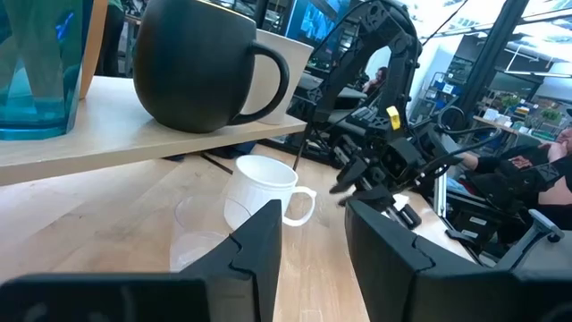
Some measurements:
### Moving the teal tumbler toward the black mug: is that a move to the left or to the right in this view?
right

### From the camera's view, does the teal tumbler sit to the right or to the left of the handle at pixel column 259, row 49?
left

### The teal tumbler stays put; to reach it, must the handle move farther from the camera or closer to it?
closer

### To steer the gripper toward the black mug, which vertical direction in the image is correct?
up

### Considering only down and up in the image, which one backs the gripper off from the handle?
down

